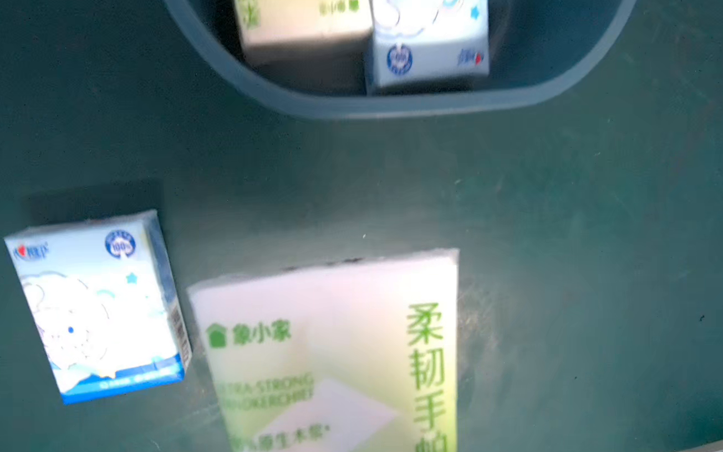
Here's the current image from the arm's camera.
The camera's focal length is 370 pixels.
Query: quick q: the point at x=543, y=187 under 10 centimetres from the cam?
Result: no
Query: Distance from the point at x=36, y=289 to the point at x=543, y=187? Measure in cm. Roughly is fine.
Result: Around 26 centimetres.
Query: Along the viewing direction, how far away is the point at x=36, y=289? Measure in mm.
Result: The camera is 153 millimetres from the point at x=36, y=289.
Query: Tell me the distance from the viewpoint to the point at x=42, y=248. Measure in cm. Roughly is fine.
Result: The point at x=42, y=248 sits about 15 centimetres away.
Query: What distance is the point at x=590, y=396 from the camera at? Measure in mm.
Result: Approximately 257 millimetres.
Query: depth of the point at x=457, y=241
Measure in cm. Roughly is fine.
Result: That's 21 centimetres.
